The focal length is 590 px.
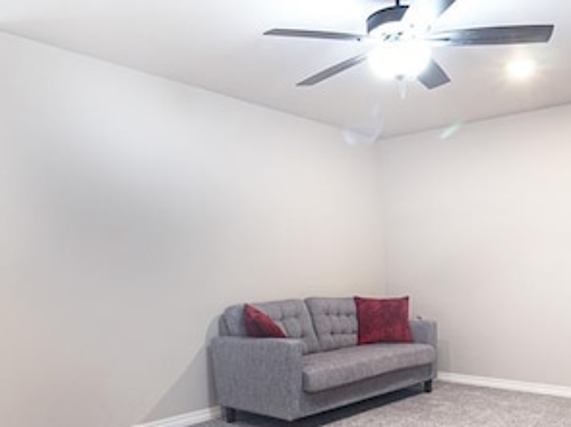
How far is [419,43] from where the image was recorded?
2.94 m

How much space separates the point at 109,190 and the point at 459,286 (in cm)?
341

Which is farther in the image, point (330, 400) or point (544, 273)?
point (544, 273)

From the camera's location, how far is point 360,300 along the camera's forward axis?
17.4 feet

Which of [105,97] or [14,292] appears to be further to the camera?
[105,97]

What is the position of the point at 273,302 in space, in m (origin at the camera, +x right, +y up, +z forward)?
(-0.09, -0.74, 4.75)

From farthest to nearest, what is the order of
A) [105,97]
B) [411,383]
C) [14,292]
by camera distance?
1. [411,383]
2. [105,97]
3. [14,292]

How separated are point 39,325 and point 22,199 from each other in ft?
2.44

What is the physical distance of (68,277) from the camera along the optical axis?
359 cm

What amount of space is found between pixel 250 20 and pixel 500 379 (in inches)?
151

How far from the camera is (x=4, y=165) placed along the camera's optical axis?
11.1 ft

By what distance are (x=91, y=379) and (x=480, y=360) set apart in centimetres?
353

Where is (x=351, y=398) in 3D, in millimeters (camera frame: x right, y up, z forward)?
(482, -1365, 4181)

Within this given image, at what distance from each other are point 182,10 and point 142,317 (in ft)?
6.42

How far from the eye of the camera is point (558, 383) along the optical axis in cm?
489

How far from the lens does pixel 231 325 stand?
4.36m

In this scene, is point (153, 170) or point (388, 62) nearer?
point (388, 62)

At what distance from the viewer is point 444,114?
5.41 meters

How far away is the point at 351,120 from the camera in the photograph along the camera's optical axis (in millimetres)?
5628

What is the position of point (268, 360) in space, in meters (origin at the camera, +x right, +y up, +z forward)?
(-0.12, -1.00, 3.89)

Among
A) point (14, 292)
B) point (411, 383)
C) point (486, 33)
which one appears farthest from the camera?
point (411, 383)

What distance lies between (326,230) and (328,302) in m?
0.77

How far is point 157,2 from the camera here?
3130 millimetres
